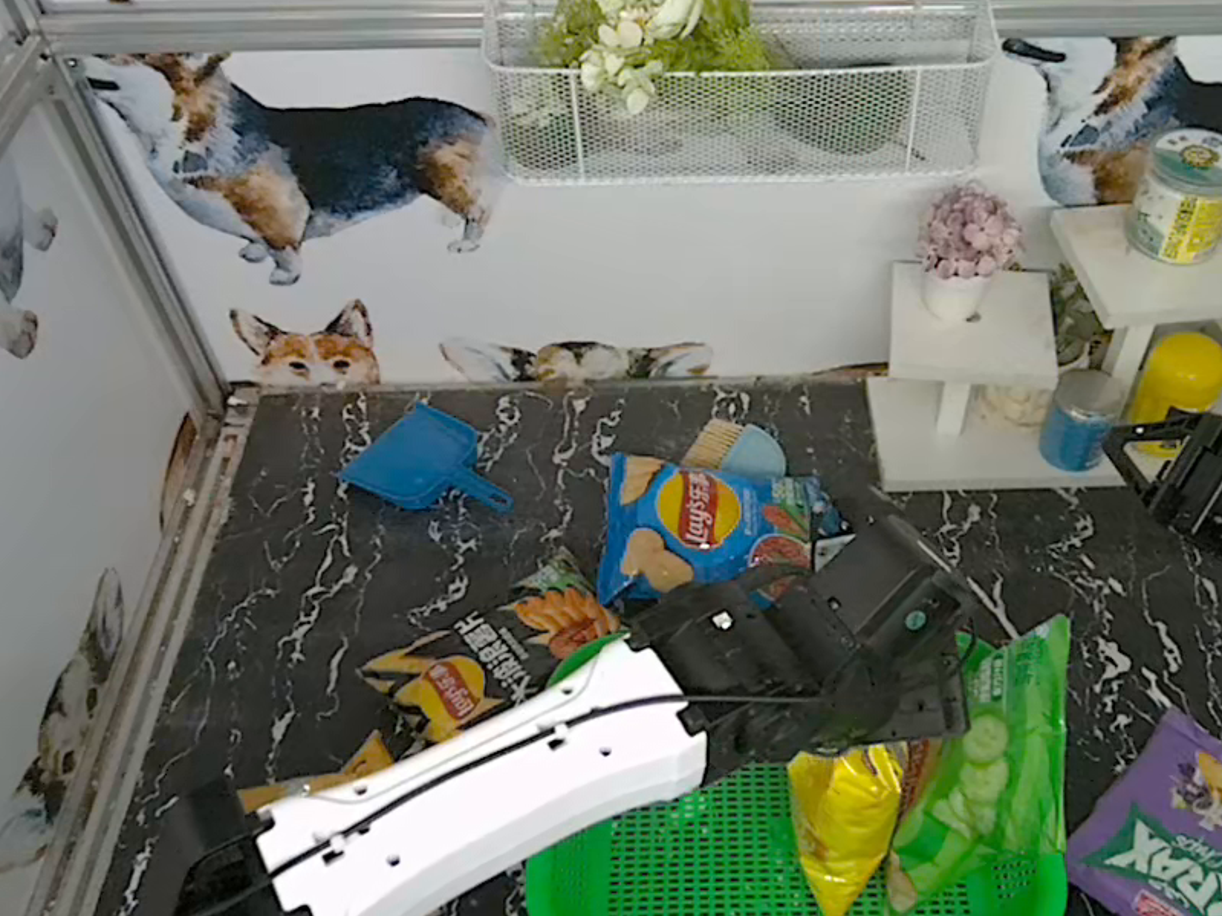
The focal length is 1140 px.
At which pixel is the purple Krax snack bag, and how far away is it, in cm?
(1205, 851), 87.2 cm
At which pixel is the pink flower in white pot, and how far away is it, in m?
(965, 233), 0.998 m
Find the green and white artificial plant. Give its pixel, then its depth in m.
(656, 3), 0.792 m
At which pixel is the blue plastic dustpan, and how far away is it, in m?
(429, 456), 1.197 m
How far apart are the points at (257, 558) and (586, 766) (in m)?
0.736
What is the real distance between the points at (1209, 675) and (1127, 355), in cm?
30.9
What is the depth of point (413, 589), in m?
1.084
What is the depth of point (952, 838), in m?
0.811
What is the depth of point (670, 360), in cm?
125.8
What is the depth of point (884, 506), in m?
1.140
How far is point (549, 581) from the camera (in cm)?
100.1
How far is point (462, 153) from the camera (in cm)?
105.9
